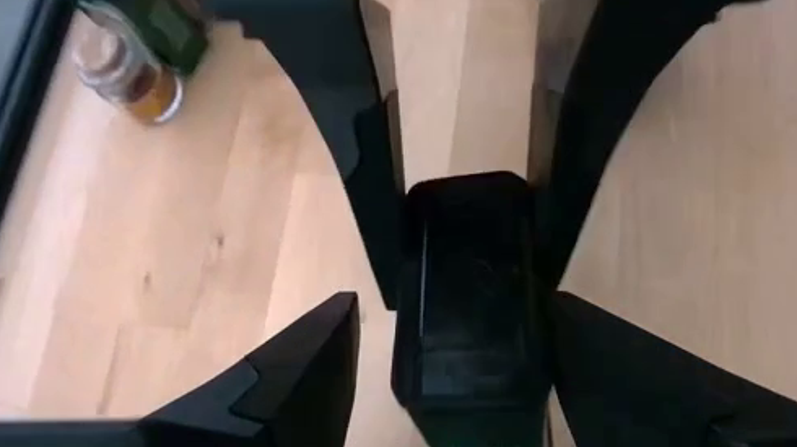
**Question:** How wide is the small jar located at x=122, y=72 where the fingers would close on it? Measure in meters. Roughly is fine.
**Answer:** Probably around 0.04 meters.

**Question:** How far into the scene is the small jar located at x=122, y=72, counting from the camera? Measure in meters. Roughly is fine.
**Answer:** 0.31 meters, roughly.

